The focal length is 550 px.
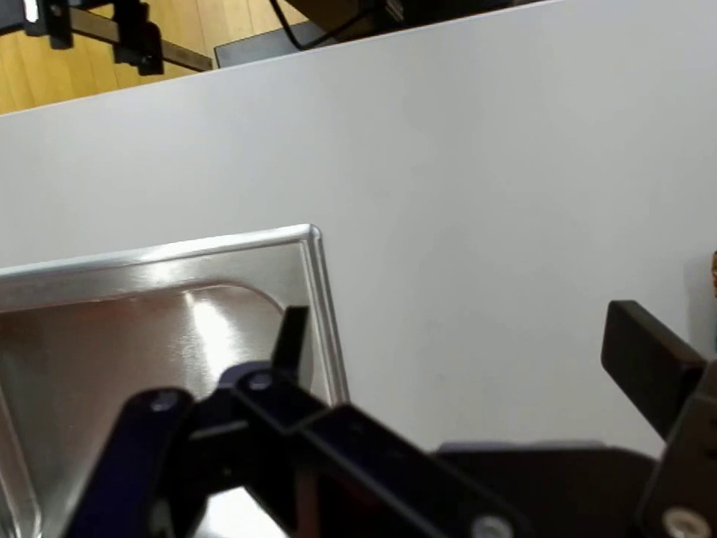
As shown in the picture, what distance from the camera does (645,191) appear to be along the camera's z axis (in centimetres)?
33.1

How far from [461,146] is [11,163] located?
332mm

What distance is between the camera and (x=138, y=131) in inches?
15.04

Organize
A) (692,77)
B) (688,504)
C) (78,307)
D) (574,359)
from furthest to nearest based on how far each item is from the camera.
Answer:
(78,307) → (574,359) → (692,77) → (688,504)

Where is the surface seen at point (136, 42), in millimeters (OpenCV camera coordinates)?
(-189, -193, 460)

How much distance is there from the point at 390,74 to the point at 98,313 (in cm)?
36.9

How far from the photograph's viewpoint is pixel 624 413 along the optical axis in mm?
371

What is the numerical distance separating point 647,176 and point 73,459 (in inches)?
23.64

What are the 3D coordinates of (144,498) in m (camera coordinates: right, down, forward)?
(-0.032, 0.034, 0.082)

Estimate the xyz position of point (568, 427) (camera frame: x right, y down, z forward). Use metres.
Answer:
(0.146, 0.110, 0.381)

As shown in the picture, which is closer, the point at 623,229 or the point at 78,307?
the point at 623,229

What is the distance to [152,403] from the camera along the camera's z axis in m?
0.106

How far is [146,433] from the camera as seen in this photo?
9.7 centimetres

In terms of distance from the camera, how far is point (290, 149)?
36.5 cm

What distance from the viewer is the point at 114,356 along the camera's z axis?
538 mm

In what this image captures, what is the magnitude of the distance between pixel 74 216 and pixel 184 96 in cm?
12.8

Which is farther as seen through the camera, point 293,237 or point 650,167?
point 293,237

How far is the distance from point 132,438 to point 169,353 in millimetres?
452

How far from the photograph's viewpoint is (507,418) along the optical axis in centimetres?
38.7

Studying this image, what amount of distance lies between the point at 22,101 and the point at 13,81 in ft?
0.170

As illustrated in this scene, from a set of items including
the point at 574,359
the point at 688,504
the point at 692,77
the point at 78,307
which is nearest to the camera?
the point at 688,504

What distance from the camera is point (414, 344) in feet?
1.262

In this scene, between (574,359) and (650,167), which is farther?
(574,359)
